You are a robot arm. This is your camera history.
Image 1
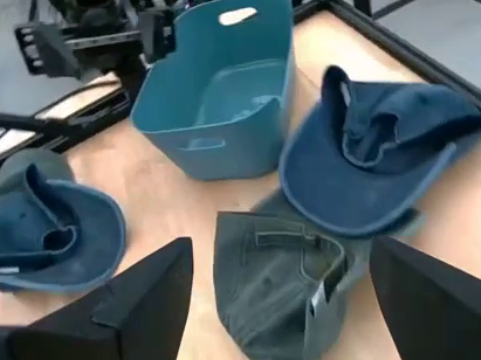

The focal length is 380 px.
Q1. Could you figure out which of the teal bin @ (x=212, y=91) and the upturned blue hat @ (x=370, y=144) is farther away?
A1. the teal bin

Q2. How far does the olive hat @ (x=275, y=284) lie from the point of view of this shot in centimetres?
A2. approximately 38.4 cm

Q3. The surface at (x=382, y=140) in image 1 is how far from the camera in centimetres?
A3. approximately 45.0 cm

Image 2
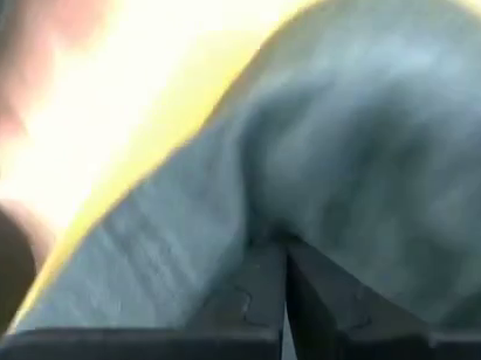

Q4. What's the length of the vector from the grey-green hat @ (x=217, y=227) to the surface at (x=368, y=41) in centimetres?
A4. approximately 8.1 cm

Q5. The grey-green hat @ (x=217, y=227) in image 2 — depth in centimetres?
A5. approximately 9.9 cm

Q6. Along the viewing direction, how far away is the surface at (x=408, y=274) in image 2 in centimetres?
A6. approximately 13.0 cm

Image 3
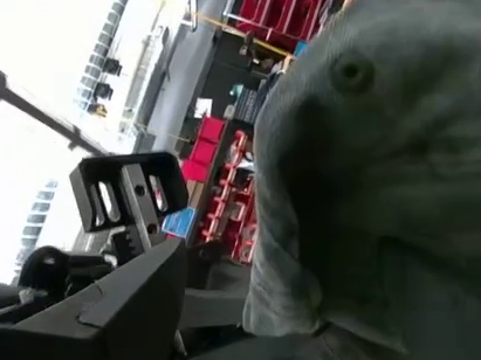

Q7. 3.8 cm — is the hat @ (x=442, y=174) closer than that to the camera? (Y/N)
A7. N

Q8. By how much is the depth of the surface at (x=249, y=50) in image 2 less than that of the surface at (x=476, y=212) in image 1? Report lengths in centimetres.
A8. 18.9 cm

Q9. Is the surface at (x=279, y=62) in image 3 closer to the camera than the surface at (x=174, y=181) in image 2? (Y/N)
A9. N

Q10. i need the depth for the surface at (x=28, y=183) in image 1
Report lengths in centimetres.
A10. approximately 54.4 cm

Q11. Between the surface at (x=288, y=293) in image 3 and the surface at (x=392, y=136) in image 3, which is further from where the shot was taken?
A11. the surface at (x=288, y=293) in image 3

